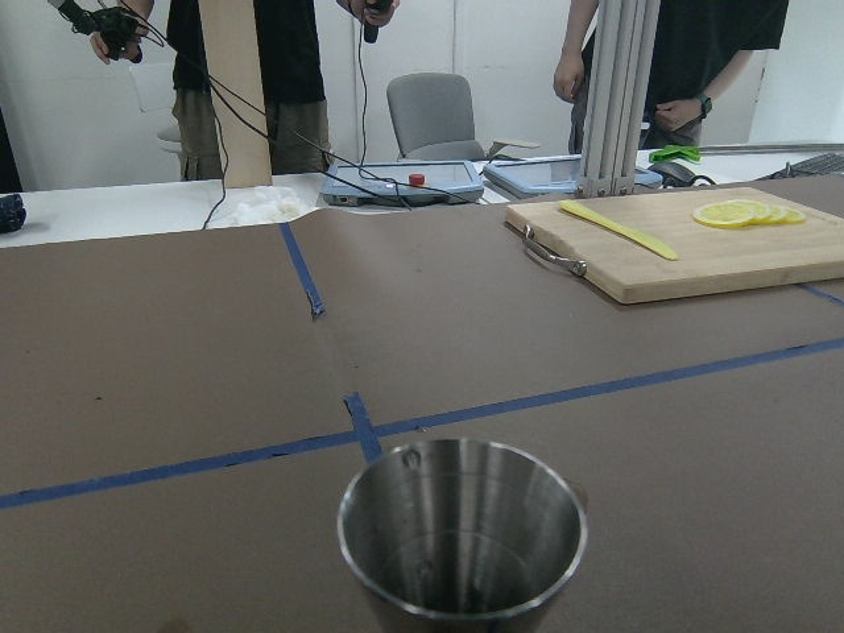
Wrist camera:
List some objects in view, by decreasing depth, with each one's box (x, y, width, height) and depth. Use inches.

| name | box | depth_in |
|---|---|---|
| gray office chair | [386, 73, 153, 88] | 86.9 |
| green cloth | [649, 145, 51, 19] | 57.2 |
| black computer mouse | [648, 161, 52, 26] | 48.9 |
| lemon slice | [781, 207, 25, 17] | 25.0 |
| lemon slice | [692, 200, 66, 28] | 24.4 |
| yellow knife | [560, 200, 119, 61] | 22.2 |
| wooden cutting board | [506, 187, 338, 116] | 20.6 |
| stainless steel cup | [338, 439, 249, 194] | 5.8 |

